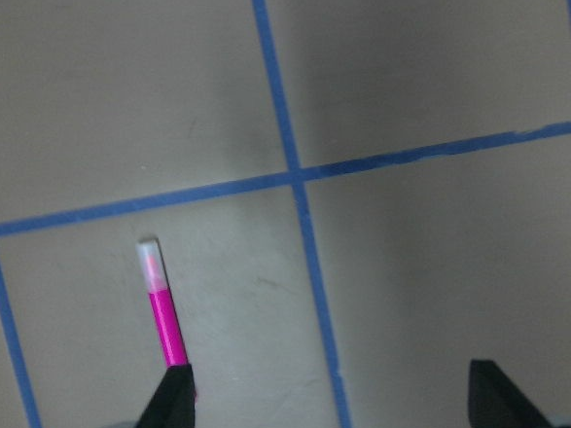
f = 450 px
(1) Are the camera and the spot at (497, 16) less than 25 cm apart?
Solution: No
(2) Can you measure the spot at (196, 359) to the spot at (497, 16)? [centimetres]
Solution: The estimated distance from the spot at (497, 16) to the spot at (196, 359) is 35.4 cm.
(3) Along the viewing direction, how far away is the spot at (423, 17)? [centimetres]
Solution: The picture puts the spot at (423, 17) at a depth of 33.9 cm.
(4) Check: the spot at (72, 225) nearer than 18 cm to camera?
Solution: No
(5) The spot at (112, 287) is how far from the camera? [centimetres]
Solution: The spot at (112, 287) is at a depth of 35.2 cm.
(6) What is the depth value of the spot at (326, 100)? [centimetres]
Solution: From where the picture was taken, the spot at (326, 100) is about 34.3 cm away.
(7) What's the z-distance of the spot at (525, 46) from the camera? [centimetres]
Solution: The distance from the camera to the spot at (525, 46) is 34.3 cm.
